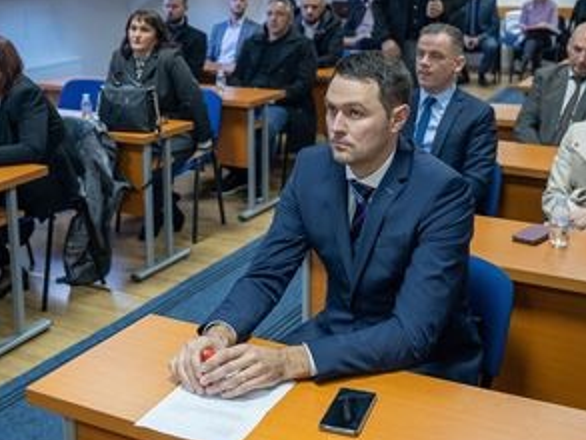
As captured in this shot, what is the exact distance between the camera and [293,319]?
4078 mm

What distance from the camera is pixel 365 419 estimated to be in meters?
1.71

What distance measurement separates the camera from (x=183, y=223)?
17.6ft

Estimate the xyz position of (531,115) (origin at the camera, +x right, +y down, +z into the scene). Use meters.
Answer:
(1.14, -0.52, 4.25)

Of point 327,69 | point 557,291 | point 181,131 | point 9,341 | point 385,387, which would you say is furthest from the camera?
point 327,69

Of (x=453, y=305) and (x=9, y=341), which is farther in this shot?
(x=9, y=341)

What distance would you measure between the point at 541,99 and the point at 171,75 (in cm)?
206

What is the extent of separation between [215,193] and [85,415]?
4.44 meters

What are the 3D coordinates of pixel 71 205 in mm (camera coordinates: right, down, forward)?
(-1080, -77, 4079)

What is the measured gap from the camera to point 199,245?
5127 millimetres

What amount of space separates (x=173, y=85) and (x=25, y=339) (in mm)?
1825

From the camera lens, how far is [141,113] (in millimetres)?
4495

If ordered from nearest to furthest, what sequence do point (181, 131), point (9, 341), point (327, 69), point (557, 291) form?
point (557, 291)
point (9, 341)
point (181, 131)
point (327, 69)

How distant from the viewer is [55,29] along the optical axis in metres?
7.84

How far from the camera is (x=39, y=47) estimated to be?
769cm

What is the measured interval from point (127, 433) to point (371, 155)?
33.1 inches

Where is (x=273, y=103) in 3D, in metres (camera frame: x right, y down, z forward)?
(-0.15, -0.84, 6.05)

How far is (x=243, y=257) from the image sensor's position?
4.91 m

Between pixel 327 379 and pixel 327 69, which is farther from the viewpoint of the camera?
pixel 327 69

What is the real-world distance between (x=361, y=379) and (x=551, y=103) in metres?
2.69

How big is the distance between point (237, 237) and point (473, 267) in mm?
3132

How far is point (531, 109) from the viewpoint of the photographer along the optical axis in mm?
4243

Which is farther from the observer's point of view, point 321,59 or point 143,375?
point 321,59
